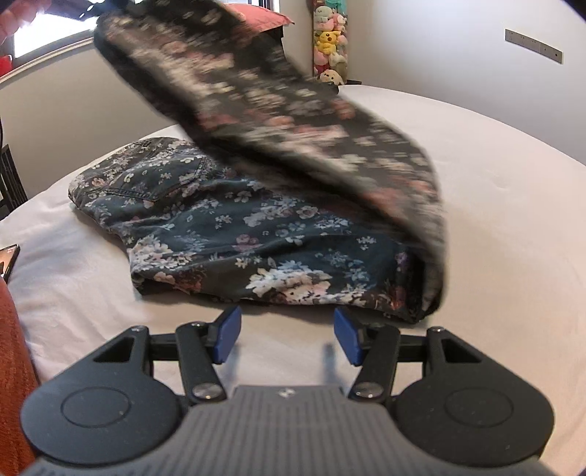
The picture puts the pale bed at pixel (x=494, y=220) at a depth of 280 mm.
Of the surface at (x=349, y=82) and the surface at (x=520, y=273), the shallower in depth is the surface at (x=520, y=273).
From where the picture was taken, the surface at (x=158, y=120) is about 1245 mm away.
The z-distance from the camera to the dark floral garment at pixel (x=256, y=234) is 249 mm.
